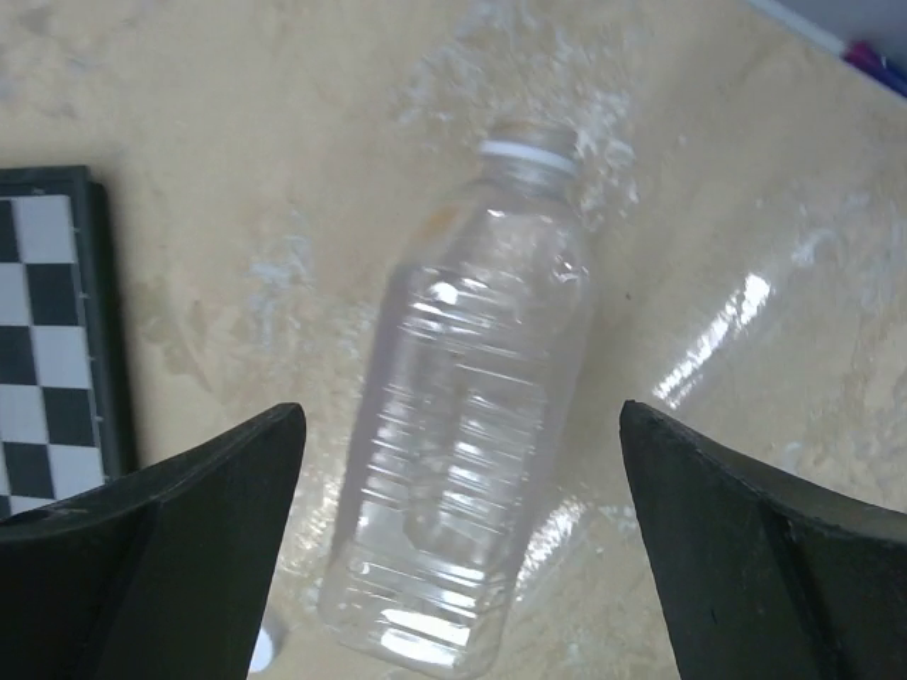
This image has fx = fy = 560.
- What's the horizontal offset of the bottle @ column 427, row 594 from the tool tip in this view in centimetres? Use a full sentence.
- The left-right offset of the bottle @ column 427, row 594 with respect to the end effector is 1.4cm to the left.
- Can you tell how far the bottle @ column 427, row 594 is from the camera in centimetres? Use a full sentence.
- The bottle @ column 427, row 594 is at a depth of 22.3cm.
